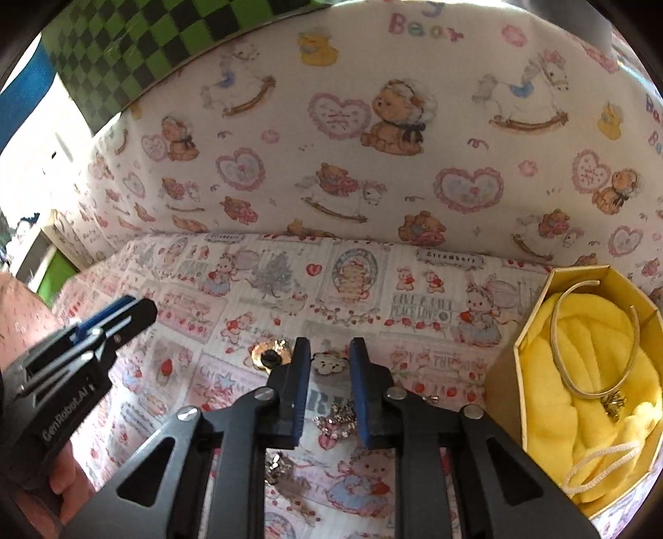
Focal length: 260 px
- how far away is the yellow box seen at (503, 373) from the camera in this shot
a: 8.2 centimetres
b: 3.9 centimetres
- a
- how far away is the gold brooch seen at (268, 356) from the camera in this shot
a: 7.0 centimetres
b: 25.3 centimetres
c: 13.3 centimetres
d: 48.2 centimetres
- c
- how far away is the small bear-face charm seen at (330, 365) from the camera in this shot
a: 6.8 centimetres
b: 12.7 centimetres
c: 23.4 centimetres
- b
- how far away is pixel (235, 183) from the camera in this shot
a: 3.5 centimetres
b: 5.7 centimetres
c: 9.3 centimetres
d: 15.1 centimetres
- d
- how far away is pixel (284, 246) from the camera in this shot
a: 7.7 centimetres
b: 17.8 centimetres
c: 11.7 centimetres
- b
